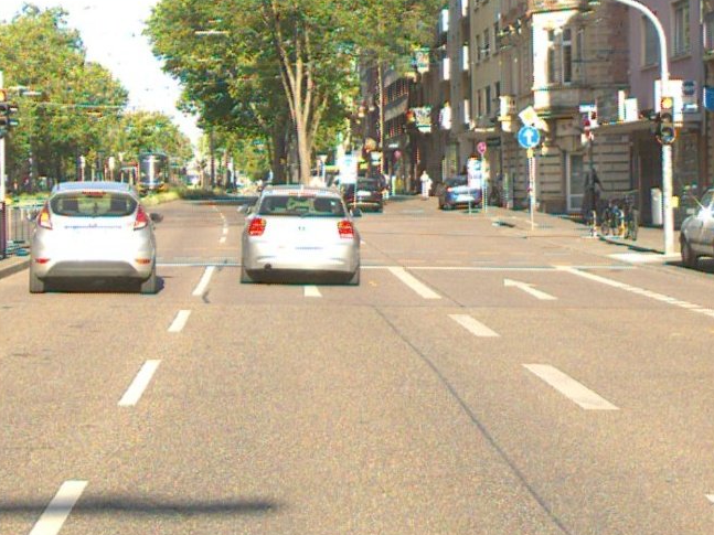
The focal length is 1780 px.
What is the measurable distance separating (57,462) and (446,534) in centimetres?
277

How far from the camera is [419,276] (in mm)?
28777

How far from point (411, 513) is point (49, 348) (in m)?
8.15

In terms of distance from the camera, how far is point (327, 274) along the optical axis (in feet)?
93.7

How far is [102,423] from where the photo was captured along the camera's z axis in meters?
11.2

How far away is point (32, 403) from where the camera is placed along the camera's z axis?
12.3m

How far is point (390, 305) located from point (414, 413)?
33.7ft

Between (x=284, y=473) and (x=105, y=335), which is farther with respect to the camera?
(x=105, y=335)

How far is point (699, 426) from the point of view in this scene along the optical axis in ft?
37.6

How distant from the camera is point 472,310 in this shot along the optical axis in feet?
69.4

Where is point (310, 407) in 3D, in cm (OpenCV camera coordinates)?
(-31, 90, 1201)

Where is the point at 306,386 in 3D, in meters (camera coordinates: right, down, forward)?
(-0.38, 0.84, 13.30)

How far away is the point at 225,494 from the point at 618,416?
3.79 m

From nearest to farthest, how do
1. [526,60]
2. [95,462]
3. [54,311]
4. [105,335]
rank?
1. [95,462]
2. [105,335]
3. [54,311]
4. [526,60]

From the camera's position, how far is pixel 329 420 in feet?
37.2

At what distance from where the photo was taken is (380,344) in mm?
16768

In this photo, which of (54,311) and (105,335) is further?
(54,311)

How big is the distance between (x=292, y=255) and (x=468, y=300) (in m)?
3.58

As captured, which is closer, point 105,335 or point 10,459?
point 10,459

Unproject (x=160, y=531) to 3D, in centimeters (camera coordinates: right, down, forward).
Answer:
(-88, 112, 801)

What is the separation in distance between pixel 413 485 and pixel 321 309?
38.6 feet

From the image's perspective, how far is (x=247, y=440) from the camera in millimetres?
10658

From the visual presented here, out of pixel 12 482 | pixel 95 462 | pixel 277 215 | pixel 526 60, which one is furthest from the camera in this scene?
pixel 526 60
